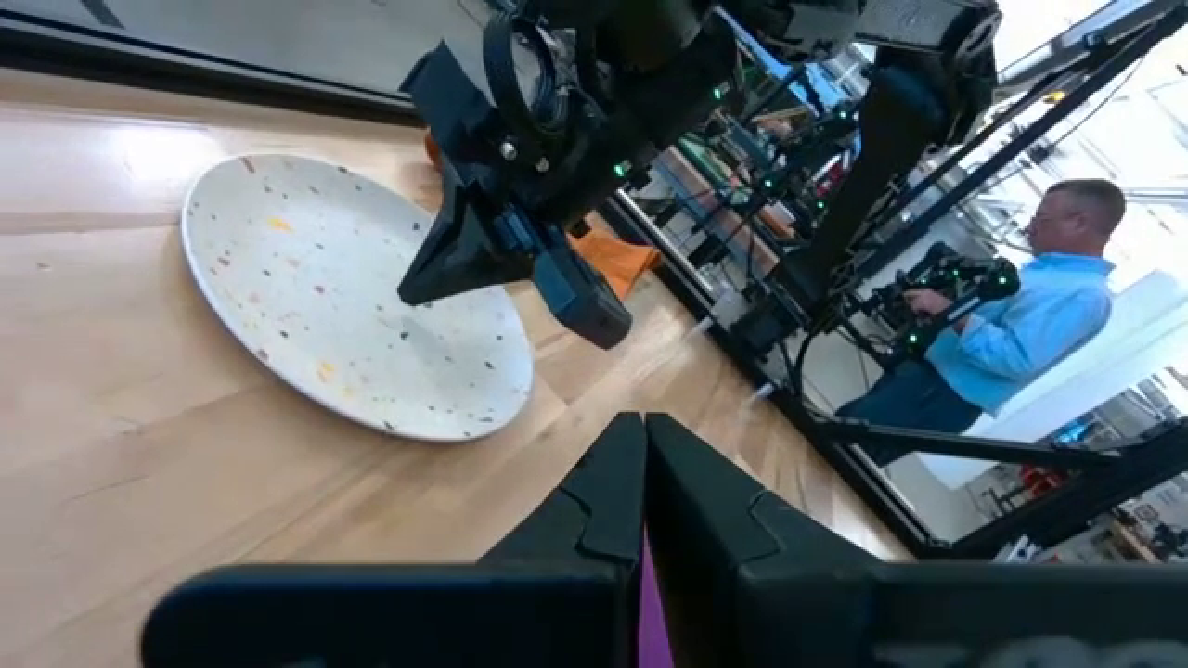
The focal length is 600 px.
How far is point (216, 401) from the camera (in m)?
0.22
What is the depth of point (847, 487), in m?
0.70
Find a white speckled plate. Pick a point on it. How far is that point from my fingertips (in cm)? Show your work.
Where the fingertips would meet: at (654, 444), depth ≈ 11.0 cm
White speckled plate: at (303, 234), depth ≈ 31.9 cm
Ahead = object depth − fingertip depth = 31.9 − 11.0 = 20.9 cm
Right of the fingertips ≈ -16.7 cm
Down from the fingertips ≈ -7.5 cm
Total distance = √(ahead² + right² + down²) = √(20.9² + (-16.7)² + (-7.5)²) = 27.8 cm
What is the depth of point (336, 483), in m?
0.23
